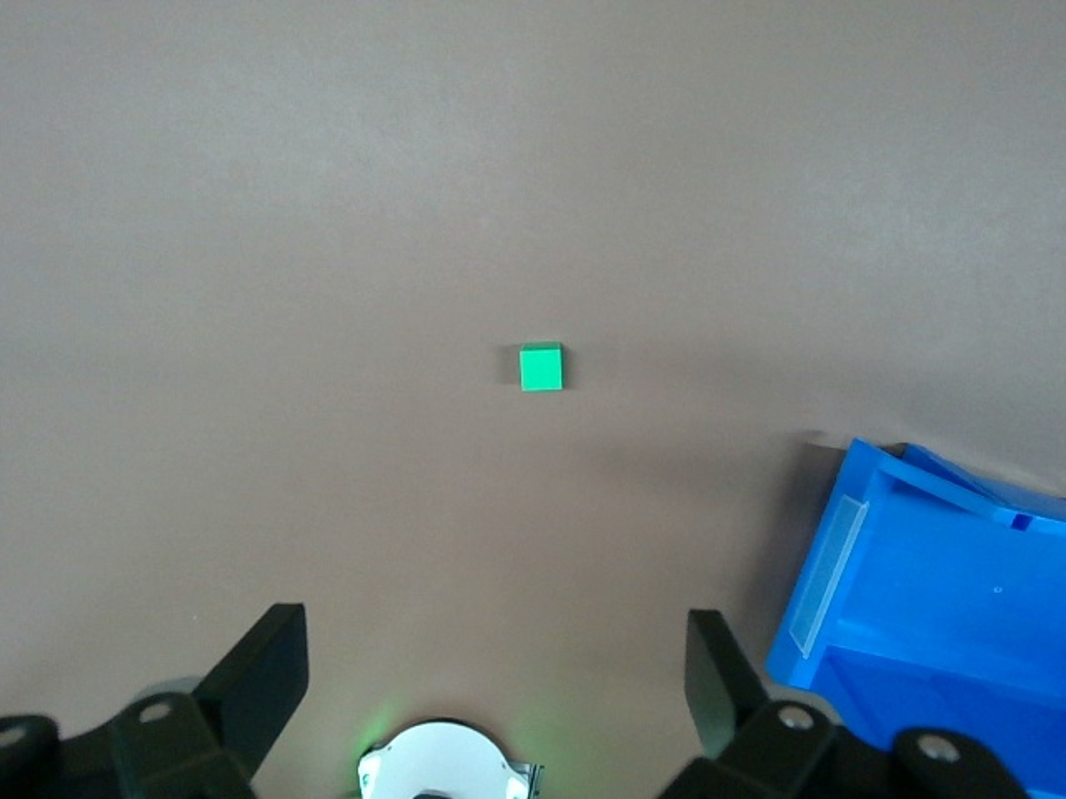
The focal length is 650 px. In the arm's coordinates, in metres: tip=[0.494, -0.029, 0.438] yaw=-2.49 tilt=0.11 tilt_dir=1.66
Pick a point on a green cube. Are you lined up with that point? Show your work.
Green cube: at (538, 358)
Going straight down, the gripper lands at: (553, 393)
Gap right in the image ≈ -0.013 m
Gap up in the image ≈ 0.030 m
Image right, in the arm's axes = (cos(yaw), sin(yaw)) = (cos(-2.49), sin(-2.49)) = (-0.795, -0.606)
Image up, in the arm's axes = (-sin(yaw), cos(yaw)) = (0.606, -0.795)
Move = gap right × image right + gap up × image up = -0.013 × (-0.795, -0.606) + 0.030 × (0.606, -0.795) = (0.029, -0.016) m
Goal = tip + move = (0.494, -0.029) + (0.029, -0.016) = (0.523, -0.045) m
Distance to move = √(0.029² + (-0.016)²) = 0.033 m
Lined up (within 0.02 m)? 0.033 ≥ 0.02, so no
